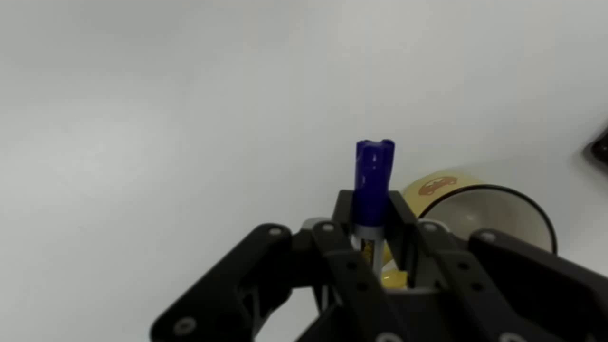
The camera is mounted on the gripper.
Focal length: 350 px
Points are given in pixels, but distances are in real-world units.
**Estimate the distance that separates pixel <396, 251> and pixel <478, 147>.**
203 mm

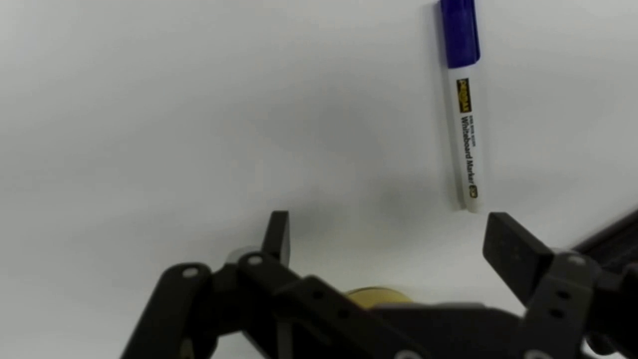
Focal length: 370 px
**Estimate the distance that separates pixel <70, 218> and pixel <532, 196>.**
301 mm

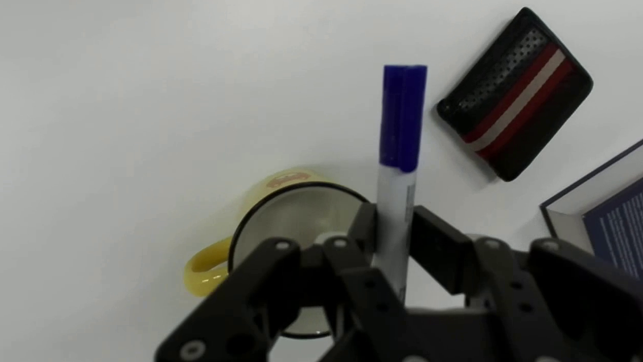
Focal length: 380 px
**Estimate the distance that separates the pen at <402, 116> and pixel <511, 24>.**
219 mm

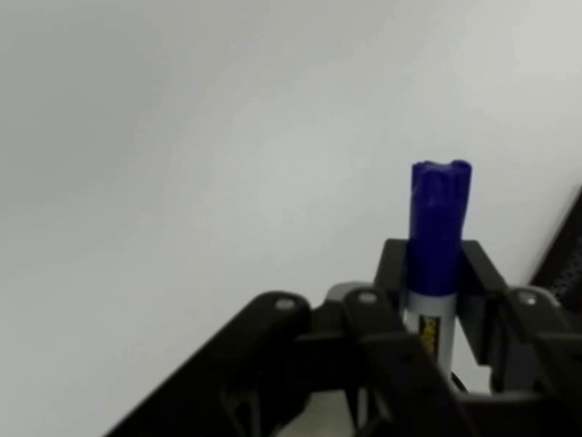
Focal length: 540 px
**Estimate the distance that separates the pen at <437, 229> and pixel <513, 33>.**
277 mm

